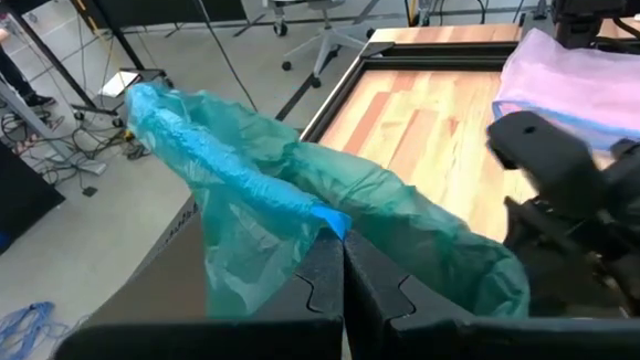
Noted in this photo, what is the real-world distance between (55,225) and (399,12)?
8.680ft

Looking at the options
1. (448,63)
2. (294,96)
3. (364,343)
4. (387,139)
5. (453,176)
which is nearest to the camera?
(364,343)

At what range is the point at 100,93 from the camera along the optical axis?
8.695 feet

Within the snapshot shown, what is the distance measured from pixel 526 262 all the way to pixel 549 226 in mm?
27

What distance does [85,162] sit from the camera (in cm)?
226.2

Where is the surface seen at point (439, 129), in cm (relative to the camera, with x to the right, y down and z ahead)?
(19.4, -8.2, 58.8)

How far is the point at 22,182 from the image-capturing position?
1907 millimetres

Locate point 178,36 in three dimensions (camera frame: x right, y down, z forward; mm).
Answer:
(-1427, -1442, 3581)

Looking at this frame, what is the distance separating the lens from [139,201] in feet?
6.31

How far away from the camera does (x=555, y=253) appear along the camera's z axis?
20.4 cm

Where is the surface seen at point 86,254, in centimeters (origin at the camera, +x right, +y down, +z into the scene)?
(-116.3, 37.2, 174.0)

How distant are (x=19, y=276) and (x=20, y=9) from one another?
58.49 inches

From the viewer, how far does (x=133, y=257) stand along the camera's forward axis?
165.2 cm

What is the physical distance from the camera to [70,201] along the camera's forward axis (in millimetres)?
2086

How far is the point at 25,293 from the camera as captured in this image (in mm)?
1660

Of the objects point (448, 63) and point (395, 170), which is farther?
point (448, 63)

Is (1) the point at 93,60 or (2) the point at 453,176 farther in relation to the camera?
(1) the point at 93,60

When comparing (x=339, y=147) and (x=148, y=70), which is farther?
(x=148, y=70)

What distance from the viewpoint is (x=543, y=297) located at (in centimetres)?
21.7

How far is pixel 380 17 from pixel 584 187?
2.80 meters

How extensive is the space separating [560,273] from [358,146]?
0.42 m

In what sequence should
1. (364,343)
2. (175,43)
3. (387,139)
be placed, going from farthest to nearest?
(175,43) > (387,139) > (364,343)

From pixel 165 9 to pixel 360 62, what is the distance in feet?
11.11
